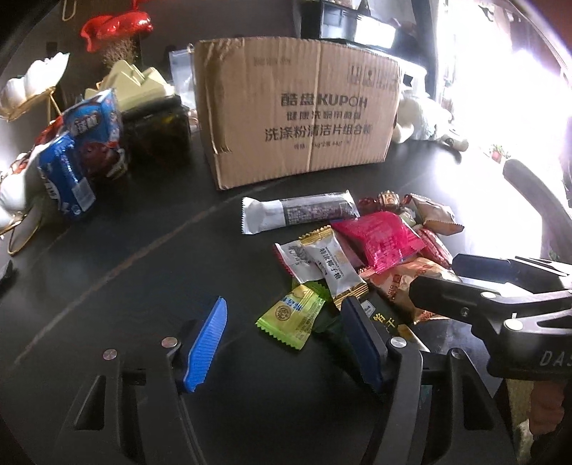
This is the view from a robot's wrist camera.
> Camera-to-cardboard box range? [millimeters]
Approximately 180 millimetres
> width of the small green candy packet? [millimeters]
Approximately 27 millimetres
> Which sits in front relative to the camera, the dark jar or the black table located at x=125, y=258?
The black table
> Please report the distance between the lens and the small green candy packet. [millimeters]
Approximately 127 millimetres
